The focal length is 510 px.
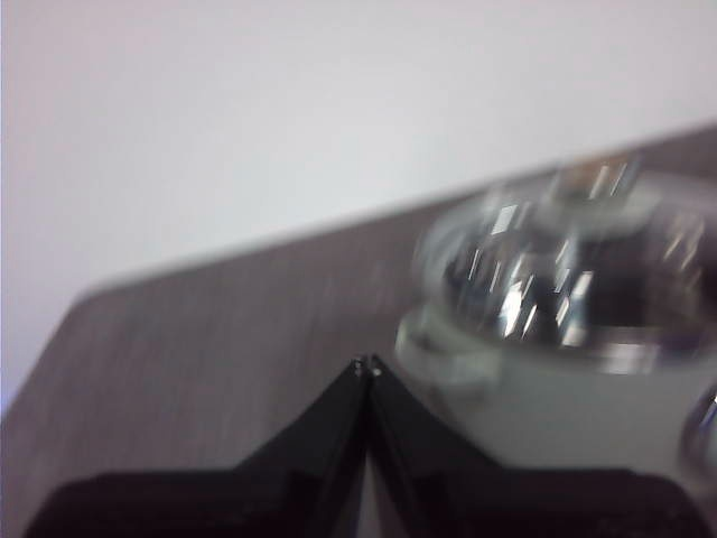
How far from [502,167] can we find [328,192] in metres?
0.291

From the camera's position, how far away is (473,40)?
0.731 meters

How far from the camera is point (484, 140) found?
813 millimetres

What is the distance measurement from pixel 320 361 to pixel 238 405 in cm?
8.7

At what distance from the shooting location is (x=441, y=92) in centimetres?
76.0

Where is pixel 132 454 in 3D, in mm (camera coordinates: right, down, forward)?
(-201, 159, 439)

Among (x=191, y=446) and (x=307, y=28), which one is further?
(x=307, y=28)

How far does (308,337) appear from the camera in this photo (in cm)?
54.0

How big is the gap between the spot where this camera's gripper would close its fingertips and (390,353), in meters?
0.363

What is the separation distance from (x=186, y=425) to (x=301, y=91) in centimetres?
47.0

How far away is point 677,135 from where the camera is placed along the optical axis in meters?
0.828

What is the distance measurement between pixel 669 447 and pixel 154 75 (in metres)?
0.678

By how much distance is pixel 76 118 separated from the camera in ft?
2.173

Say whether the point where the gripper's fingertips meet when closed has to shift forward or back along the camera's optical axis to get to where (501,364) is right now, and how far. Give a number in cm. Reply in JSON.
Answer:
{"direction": "forward", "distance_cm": 14.6}

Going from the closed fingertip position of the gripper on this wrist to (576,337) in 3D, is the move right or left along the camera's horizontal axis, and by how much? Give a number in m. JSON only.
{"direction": "right", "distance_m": 0.103}

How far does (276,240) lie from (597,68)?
563mm

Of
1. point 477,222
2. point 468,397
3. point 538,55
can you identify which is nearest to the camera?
point 468,397

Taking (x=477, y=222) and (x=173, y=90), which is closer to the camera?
(x=477, y=222)

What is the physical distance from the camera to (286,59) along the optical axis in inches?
27.08

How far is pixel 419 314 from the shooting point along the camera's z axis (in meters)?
0.337

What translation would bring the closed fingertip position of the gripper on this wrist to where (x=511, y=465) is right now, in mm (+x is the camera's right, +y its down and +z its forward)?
(90, 95, 186)

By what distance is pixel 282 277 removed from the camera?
671 mm

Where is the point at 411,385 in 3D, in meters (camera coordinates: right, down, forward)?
(0.040, 0.102, 0.448)

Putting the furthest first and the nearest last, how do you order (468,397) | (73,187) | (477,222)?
(73,187) > (477,222) > (468,397)

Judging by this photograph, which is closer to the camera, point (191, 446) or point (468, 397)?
point (468, 397)

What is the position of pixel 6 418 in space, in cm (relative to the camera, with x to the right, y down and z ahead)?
(-36.7, 15.2, 51.8)

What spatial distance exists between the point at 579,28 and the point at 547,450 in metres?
0.686
